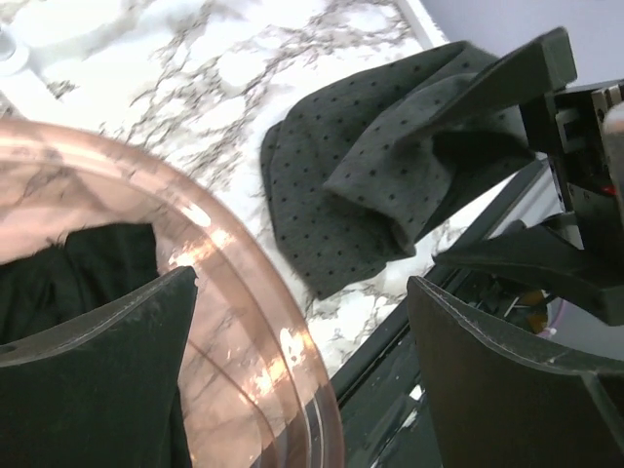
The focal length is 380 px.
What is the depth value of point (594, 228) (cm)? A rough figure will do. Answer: 19 cm from the camera.
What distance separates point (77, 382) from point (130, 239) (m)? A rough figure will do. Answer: approx 0.23 m
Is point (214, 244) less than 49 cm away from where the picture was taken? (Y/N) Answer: Y
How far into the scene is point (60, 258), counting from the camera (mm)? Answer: 282 mm from the camera.
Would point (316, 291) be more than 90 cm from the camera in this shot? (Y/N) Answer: N
